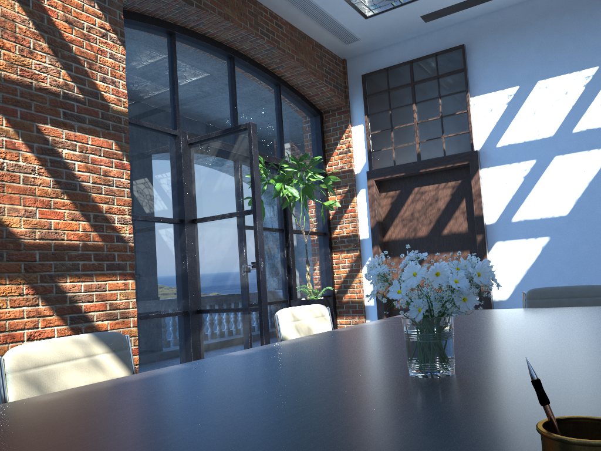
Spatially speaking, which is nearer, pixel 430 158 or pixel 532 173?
pixel 532 173

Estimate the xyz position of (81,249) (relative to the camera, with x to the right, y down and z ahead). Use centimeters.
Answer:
(-142, 2, 337)

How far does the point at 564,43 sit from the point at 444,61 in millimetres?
1277

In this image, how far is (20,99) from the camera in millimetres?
3128

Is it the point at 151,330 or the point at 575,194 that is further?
the point at 575,194

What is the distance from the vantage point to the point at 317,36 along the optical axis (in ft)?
20.6

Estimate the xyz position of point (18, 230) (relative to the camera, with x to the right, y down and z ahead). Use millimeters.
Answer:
(-1649, -92, 3041)

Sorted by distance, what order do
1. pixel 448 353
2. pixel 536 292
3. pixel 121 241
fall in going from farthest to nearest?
pixel 121 241 > pixel 536 292 > pixel 448 353

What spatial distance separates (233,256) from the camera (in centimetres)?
457

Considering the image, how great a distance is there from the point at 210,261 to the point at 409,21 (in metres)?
3.70

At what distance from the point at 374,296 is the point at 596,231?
5036 millimetres

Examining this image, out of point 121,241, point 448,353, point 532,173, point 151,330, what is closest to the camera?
point 448,353

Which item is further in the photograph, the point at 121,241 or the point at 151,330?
the point at 151,330

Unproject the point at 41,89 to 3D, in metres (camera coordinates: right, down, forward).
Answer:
(-1.62, -0.98, 3.25)

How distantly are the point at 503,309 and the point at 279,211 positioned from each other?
343cm

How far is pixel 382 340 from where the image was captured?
2000 millimetres

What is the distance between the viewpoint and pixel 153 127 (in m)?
4.57

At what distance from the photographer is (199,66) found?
5.22 meters

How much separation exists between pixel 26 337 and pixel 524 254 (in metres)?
4.88

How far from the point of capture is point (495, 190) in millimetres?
5891

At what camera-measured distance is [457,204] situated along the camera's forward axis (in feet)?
20.3

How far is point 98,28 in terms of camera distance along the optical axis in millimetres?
3650

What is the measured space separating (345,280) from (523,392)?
5851 mm
